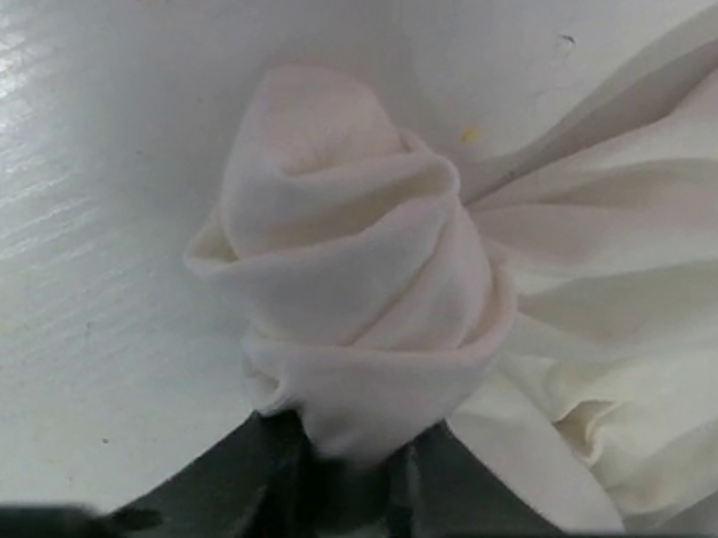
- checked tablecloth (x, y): Not in frame.
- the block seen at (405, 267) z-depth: Not in the image.
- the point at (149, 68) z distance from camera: 10.9 cm.
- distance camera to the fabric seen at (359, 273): 11.1 cm.
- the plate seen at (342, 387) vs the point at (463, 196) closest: No plate in view.
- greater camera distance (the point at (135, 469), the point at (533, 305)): The point at (135, 469).
